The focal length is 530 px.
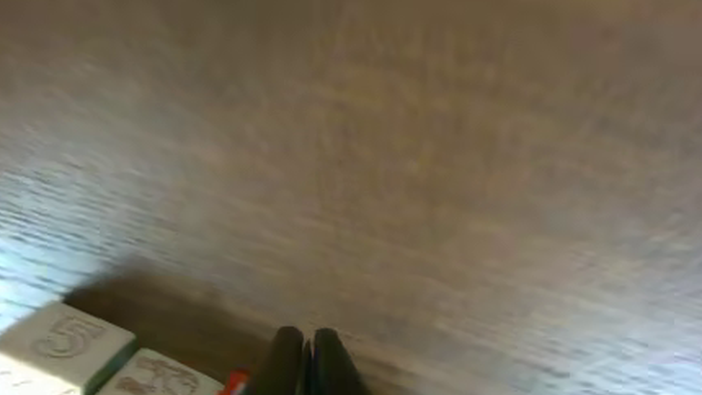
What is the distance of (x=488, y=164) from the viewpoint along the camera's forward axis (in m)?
0.141

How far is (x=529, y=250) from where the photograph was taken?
0.145 metres

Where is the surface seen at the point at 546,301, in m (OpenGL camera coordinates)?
(0.051, -0.027, -0.148)

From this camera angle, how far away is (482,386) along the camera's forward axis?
6.16 inches

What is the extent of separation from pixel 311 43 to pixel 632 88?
0.264 feet

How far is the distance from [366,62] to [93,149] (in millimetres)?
87

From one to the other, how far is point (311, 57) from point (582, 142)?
0.238 ft

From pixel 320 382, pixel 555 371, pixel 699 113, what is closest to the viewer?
pixel 320 382

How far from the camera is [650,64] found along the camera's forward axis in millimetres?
131

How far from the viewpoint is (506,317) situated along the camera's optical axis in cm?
15.0

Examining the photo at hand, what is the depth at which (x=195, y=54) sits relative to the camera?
0.475 ft

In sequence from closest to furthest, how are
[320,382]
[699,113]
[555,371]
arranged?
[320,382] < [699,113] < [555,371]

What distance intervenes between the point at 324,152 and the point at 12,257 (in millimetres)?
113

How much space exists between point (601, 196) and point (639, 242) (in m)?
0.015

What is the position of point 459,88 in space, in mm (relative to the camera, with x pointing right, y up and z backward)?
(28, 28, -138)

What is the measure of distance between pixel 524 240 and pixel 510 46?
0.051 metres

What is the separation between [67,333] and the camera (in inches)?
6.14

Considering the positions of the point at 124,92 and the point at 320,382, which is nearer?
the point at 320,382

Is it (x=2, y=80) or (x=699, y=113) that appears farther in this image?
(x=2, y=80)

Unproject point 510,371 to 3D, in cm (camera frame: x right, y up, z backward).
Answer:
(4.3, -4.8, -15.4)

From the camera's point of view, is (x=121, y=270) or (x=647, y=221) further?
(x=121, y=270)

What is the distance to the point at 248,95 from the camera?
146mm

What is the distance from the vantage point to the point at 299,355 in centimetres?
8.4
